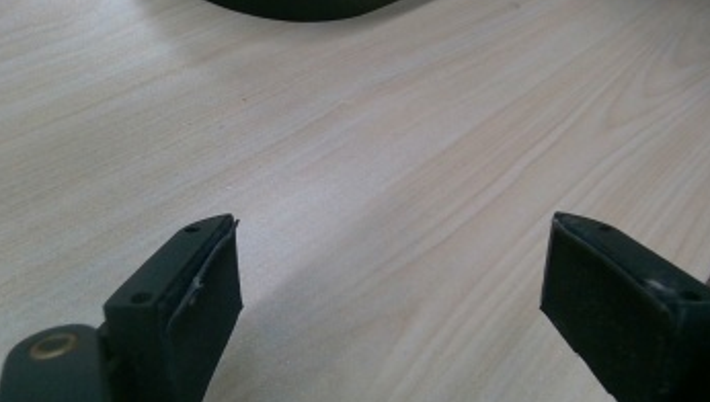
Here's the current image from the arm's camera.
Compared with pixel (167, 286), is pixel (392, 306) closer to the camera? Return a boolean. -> false
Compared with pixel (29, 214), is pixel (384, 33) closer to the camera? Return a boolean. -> false
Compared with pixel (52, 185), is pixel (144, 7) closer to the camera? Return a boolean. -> false
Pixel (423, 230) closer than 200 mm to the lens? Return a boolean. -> true
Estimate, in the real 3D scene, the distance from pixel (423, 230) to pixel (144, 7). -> 140 mm
